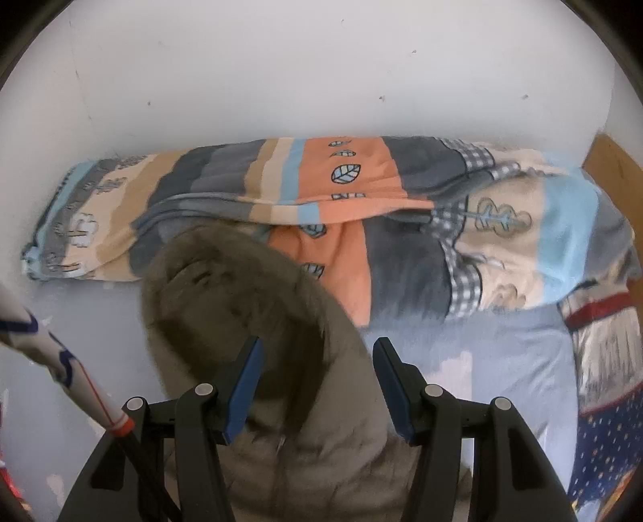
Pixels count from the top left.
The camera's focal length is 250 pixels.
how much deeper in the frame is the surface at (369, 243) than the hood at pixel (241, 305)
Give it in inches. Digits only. 2.6
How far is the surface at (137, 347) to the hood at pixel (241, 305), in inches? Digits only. 9.9
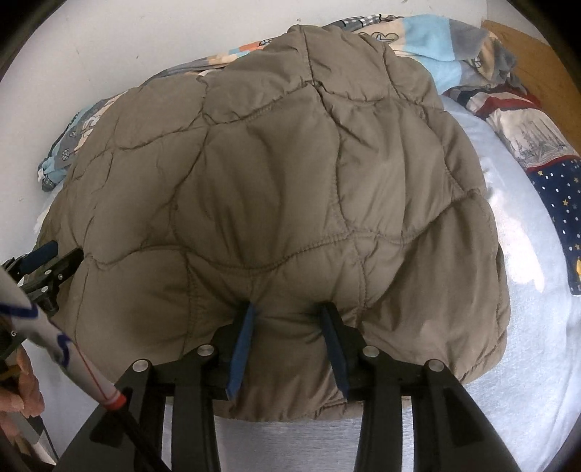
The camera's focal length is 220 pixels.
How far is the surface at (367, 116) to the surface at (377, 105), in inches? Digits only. 0.8
